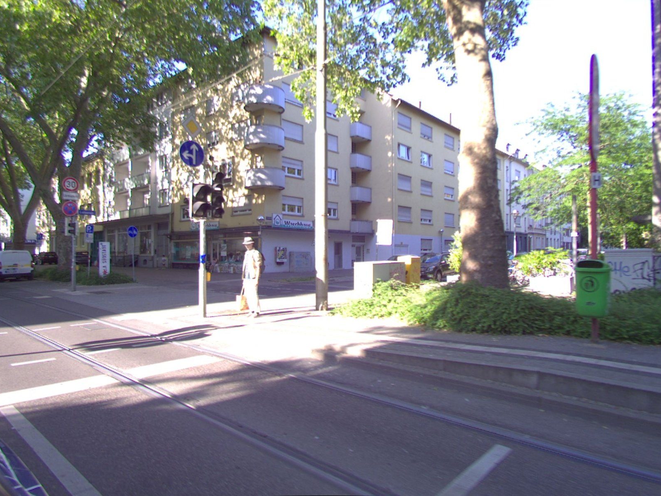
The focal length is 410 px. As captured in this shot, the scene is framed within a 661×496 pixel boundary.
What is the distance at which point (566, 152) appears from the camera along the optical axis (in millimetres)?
32788

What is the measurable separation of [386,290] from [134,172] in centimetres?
3974

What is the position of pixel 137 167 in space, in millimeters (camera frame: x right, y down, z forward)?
(-19774, -8023, 42034)

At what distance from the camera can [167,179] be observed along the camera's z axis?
37.2 metres

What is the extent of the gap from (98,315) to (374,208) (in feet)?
93.2

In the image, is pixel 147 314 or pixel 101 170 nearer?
pixel 147 314

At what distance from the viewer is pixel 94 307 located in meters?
11.9

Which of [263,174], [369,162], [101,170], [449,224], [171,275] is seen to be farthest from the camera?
[101,170]

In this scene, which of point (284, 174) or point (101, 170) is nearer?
point (284, 174)

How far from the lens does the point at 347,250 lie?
3520 centimetres

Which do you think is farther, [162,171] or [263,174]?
[162,171]

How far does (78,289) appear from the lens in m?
18.4

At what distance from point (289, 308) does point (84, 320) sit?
4.84 m

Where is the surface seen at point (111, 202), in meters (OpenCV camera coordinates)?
(-23.56, -4.74, 44.21)

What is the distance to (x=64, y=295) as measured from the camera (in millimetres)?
16212

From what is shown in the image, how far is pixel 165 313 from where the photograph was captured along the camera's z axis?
1018 cm

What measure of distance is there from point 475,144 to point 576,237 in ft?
38.7

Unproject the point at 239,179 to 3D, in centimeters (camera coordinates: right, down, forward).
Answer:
(-665, -492, 3013)

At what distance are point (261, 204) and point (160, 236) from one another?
15.0 m

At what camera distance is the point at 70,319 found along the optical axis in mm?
9902

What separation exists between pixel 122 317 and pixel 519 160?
200ft

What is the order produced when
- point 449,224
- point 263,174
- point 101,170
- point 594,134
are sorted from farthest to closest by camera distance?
point 101,170, point 449,224, point 263,174, point 594,134

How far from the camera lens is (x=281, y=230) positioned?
28.3 m
